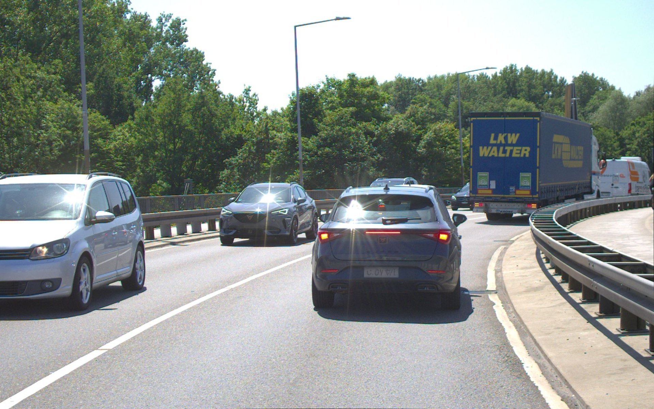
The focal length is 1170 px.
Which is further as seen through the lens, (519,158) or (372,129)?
(372,129)

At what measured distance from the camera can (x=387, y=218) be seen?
1257 cm

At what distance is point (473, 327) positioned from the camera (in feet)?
39.9

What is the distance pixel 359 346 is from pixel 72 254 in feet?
14.8

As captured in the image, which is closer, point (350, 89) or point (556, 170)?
point (556, 170)

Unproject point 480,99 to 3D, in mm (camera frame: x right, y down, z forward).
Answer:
(5661, -3639, 42392)

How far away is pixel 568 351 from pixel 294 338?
2681 millimetres

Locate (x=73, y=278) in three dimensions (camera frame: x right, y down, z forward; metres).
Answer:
(-2.91, 0.90, 13.52)

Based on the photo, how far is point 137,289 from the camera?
16.6 metres

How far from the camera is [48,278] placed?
1344 cm

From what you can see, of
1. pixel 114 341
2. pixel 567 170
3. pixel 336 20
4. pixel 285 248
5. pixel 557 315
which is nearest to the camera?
pixel 114 341

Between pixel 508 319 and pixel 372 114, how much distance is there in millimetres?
65903

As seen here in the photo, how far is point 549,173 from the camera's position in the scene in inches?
1628

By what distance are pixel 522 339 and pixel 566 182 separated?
35.2 m

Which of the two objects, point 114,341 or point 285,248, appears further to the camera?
point 285,248

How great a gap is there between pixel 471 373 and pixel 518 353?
0.89m

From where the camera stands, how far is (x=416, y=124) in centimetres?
7485

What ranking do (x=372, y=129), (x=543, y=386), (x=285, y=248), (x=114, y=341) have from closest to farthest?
(x=543, y=386), (x=114, y=341), (x=285, y=248), (x=372, y=129)

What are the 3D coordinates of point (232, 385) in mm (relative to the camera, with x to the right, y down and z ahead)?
(-685, 1373, 8691)

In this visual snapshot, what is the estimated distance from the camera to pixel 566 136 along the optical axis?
45056mm

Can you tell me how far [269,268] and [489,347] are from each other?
9.73 metres

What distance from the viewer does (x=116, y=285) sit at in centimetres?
1486

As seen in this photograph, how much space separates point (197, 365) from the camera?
965 centimetres
